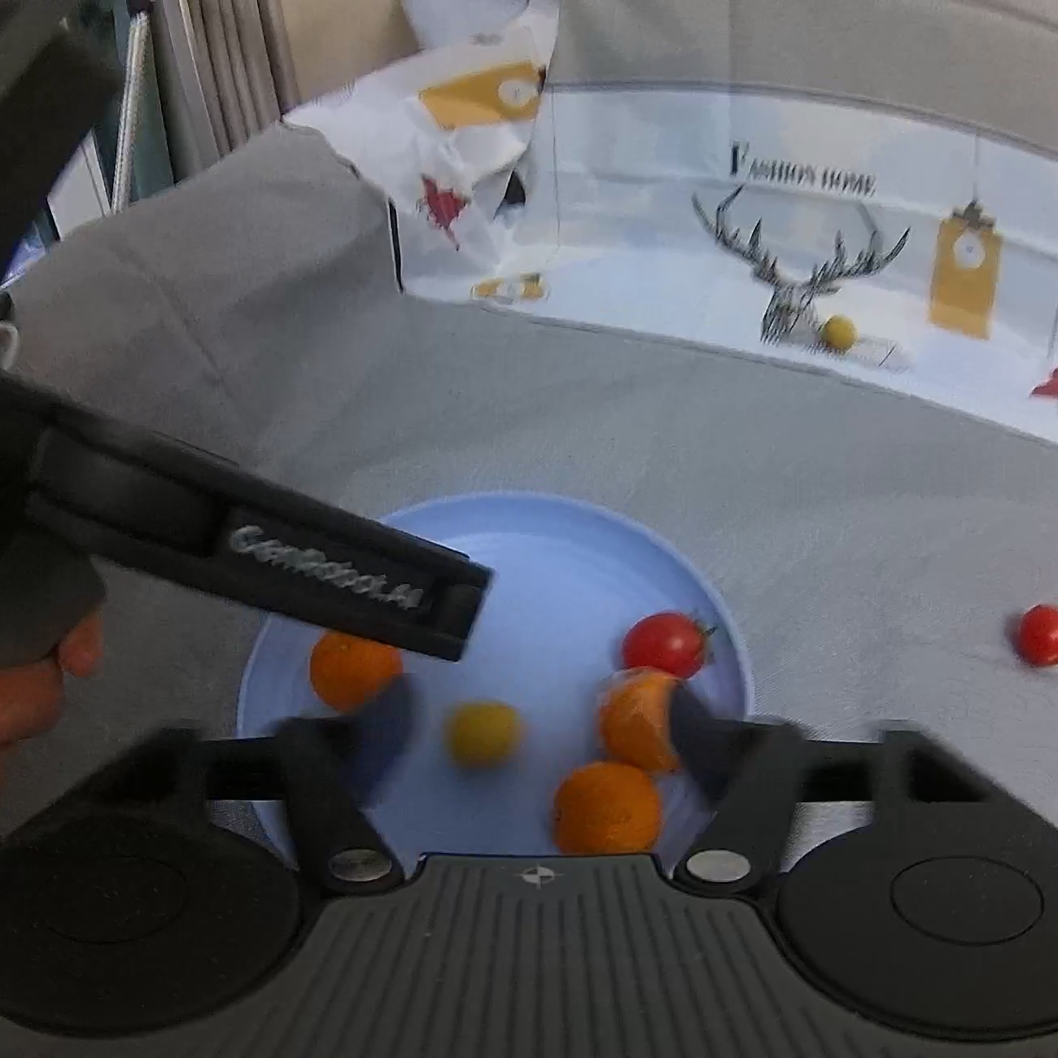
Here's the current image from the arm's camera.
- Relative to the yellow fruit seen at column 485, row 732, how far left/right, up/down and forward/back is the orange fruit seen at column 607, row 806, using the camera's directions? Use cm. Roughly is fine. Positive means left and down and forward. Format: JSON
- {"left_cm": -4, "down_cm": 1, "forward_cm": -3}
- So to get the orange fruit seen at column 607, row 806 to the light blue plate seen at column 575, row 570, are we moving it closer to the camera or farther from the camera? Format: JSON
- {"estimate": "farther"}
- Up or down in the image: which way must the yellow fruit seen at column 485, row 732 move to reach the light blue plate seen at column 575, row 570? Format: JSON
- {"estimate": "up"}
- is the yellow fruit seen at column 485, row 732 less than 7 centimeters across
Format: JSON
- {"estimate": true}
